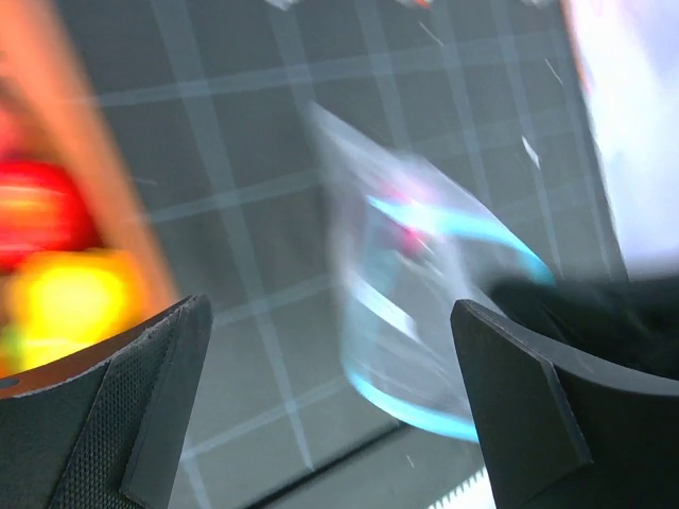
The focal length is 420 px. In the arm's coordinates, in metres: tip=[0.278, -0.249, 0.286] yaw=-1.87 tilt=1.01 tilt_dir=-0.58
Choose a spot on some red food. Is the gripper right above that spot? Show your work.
Red food: at (46, 216)
Where the gripper would land: (218, 296)
Gap right in the picture ≈ -0.123 m
Gap up in the picture ≈ 0.053 m
Picture right, in the arm's axes = (cos(yaw), sin(yaw)) = (cos(-1.87), sin(-1.87)) = (-0.295, -0.956)
Picture up, in the arm's axes = (-sin(yaw), cos(yaw)) = (0.956, -0.295)
Move = gap right × picture right + gap up × picture up = -0.123 × (-0.295, -0.956) + 0.053 × (0.956, -0.295) = (0.087, 0.102) m
Target = tip + move = (0.278, -0.249) + (0.087, 0.102) = (0.365, -0.147) m
Length of the move = √(0.087² + 0.102²) = 0.134 m
Lined up (within 0.02 m)? 0.134 ≥ 0.02, so no
